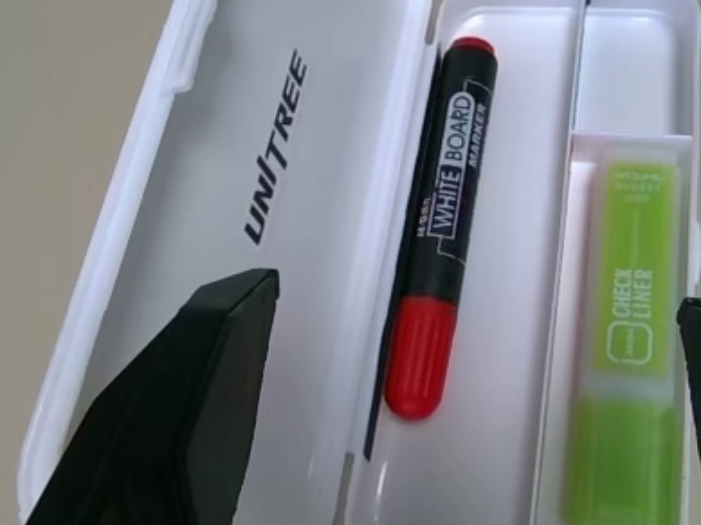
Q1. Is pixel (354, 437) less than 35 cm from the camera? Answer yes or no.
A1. Yes.

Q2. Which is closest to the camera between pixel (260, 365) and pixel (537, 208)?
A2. Pixel (260, 365).

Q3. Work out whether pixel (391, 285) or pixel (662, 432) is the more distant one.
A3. Pixel (391, 285).

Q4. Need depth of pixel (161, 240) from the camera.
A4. 15.2 cm.

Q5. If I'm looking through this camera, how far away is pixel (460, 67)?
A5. 23.1 cm.

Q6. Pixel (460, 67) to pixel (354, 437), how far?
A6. 12.2 cm.

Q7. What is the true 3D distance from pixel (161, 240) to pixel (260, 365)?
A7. 4.8 cm.

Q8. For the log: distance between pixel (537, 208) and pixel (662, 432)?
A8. 7.7 cm.

